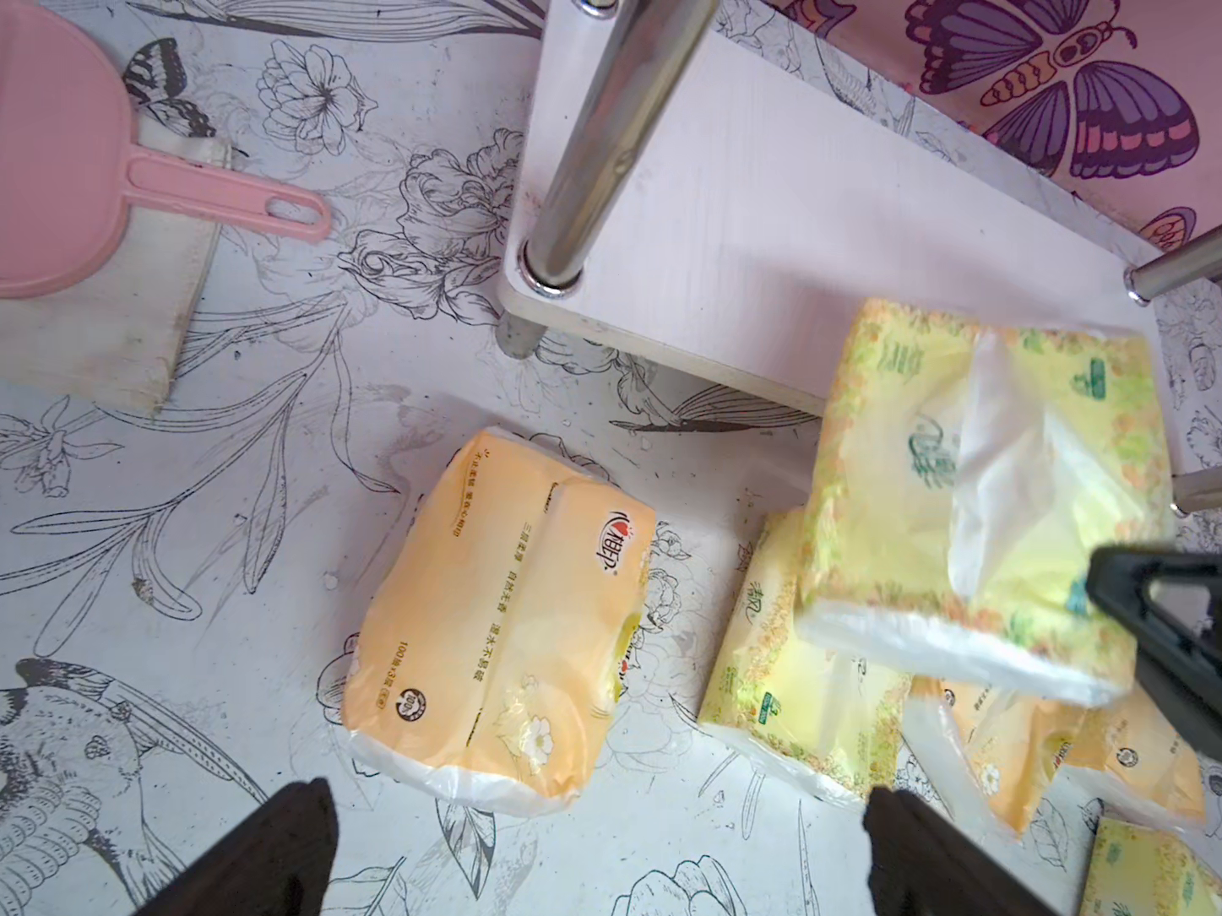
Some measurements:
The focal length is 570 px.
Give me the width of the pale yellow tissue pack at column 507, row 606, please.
About 101 mm across.
